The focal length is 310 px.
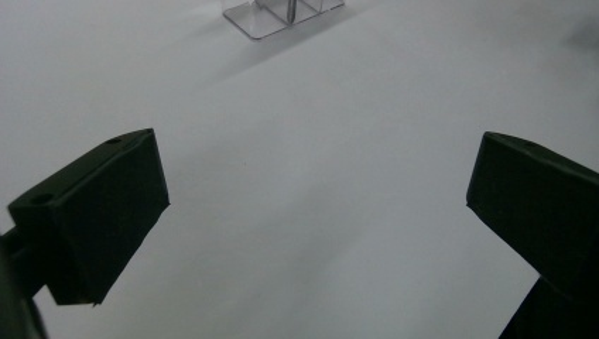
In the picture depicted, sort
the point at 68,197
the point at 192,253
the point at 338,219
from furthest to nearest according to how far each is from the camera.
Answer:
the point at 338,219
the point at 192,253
the point at 68,197

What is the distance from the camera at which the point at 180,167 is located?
0.679ft

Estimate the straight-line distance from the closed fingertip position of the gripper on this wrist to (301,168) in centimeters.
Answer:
10.8

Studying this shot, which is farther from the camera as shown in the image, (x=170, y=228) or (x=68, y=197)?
(x=170, y=228)

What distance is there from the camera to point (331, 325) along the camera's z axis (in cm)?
16.4

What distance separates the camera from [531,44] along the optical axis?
33.2 centimetres

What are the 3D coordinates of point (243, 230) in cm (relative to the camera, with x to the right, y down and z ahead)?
(-3.4, 3.7, 18.8)

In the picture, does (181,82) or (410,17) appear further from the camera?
(410,17)

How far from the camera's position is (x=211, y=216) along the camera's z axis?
0.625 feet

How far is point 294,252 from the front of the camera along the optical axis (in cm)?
18.4

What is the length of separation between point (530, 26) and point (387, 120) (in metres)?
0.256

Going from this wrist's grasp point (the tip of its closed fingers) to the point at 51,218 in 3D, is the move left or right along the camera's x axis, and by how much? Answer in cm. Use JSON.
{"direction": "left", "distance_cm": 4.8}

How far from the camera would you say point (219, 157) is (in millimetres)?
214

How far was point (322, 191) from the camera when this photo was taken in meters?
0.208

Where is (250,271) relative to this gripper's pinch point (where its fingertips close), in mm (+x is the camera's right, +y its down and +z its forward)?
(-33, 63, 67)

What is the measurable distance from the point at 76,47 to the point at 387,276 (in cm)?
30.4

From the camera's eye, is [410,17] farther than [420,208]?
Yes

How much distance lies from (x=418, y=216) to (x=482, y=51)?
21.9 centimetres

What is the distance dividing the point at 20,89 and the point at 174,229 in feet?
0.559

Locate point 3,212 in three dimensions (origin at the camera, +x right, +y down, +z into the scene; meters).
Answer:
(-0.172, 0.025, 0.177)

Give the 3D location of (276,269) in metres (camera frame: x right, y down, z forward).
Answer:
(-0.014, 0.058, 0.177)

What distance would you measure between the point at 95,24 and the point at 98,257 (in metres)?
0.300

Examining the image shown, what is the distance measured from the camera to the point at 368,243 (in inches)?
7.53

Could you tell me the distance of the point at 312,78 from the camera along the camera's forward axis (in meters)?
0.268

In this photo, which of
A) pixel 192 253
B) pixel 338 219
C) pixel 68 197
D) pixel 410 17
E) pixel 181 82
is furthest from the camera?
pixel 410 17

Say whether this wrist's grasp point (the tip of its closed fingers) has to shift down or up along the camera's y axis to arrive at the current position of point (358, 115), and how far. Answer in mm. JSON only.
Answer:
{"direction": "up", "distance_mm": 40}

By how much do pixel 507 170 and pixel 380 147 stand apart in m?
0.159
